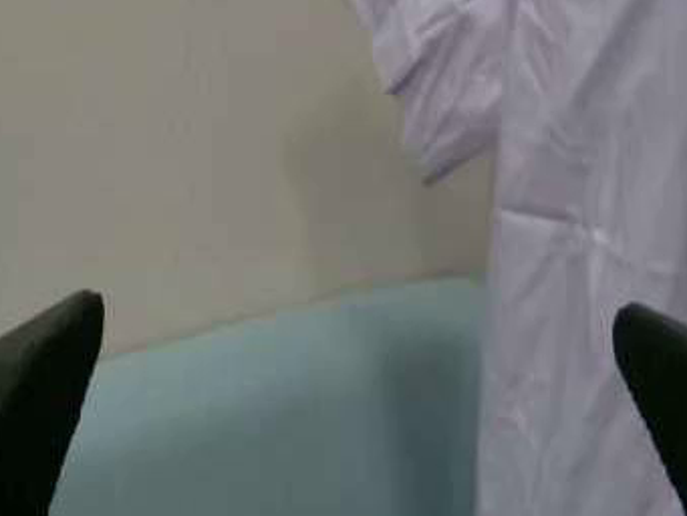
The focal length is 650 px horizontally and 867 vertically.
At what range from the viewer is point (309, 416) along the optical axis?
69.7 cm

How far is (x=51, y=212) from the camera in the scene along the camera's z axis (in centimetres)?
60.2

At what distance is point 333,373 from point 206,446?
0.154m

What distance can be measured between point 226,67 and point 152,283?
0.601 ft

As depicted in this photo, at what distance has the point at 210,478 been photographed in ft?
2.122

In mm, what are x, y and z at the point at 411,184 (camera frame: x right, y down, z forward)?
(83, -66, 819)

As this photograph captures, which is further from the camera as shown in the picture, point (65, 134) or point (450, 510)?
point (450, 510)

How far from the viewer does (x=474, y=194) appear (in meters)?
0.874

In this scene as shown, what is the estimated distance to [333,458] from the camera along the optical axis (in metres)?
0.716

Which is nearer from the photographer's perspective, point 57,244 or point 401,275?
point 57,244

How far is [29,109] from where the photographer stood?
22.64 inches

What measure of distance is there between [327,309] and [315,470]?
5.61 inches

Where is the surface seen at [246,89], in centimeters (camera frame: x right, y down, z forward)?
(-10.1, -13.0, 68.3)

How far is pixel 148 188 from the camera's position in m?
0.649

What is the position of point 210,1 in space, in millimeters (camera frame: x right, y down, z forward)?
(-131, -187, 645)

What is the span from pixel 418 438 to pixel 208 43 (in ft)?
1.333

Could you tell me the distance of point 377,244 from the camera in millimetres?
813

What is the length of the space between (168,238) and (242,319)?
0.382ft

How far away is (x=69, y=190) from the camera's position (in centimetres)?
60.7

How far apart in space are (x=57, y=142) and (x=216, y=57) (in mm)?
167
